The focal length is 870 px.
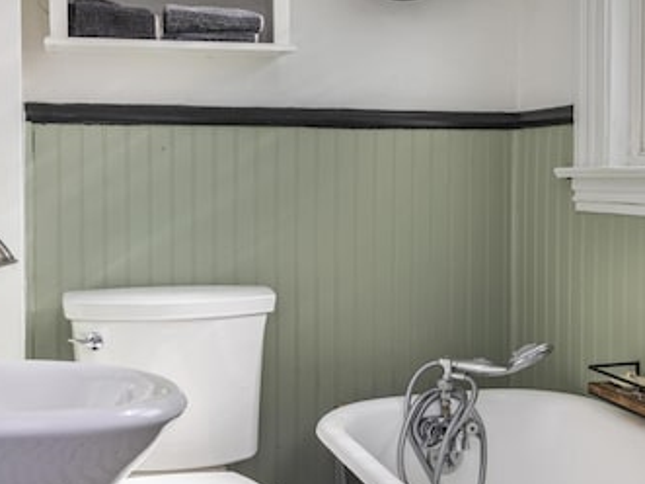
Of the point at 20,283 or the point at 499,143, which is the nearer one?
the point at 20,283

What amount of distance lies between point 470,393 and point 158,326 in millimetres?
770

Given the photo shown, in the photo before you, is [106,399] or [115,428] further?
[106,399]

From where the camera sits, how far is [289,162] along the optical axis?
8.05 ft

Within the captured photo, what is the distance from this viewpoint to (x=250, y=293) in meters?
2.23

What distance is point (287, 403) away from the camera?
98.9 inches

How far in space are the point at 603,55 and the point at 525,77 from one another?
0.43 metres

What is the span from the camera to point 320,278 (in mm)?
2509

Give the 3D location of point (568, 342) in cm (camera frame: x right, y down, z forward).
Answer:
(68, 27, 243)

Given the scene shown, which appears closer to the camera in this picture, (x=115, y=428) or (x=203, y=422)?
(x=115, y=428)

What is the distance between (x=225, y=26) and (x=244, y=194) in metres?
0.48

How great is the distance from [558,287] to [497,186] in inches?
14.9

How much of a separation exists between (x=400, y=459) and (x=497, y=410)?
1.13 feet

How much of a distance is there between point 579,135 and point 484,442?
2.69 ft

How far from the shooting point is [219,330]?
2.17 metres

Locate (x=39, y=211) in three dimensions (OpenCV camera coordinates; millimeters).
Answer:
(-740, -80, 2284)

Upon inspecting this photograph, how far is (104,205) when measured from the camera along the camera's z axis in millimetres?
2323

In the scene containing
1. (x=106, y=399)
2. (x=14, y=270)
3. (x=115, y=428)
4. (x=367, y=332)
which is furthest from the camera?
(x=367, y=332)

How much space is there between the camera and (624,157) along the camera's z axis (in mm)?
2187

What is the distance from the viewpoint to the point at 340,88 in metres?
2.50

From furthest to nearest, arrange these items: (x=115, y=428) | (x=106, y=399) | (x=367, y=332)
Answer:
1. (x=367, y=332)
2. (x=106, y=399)
3. (x=115, y=428)

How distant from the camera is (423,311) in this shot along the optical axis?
2.61 m

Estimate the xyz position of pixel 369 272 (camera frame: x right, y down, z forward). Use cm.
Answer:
(14, 9, 255)
